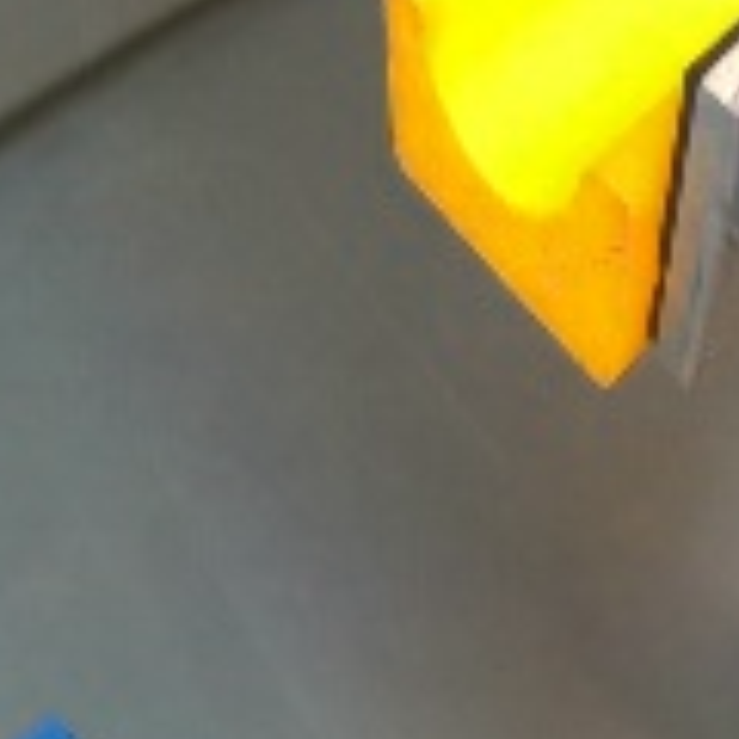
Of point 477,267 and point 440,711, which lies nearer to the camera?
Answer:
Point 440,711.
Can you tell how far point 83,95 is from the camera?
Answer:
28.6cm.
What's the range from the camera to point 649,397?
Answer:
22.7cm.
Find out if point 409,508 is farther than 39cm from the camera
Answer:
No.
How far away from the viewer does point 101,206 sit?
Answer:
26.7cm.
For the log: distance between point 101,206 and point 415,292?
Answer:
8.6cm.
How far apart, point to point, are point 477,267 and point 83,95?
Answer:
12.1cm.
50cm — is point 415,292 closer than that to the camera?
Answer:
Yes.
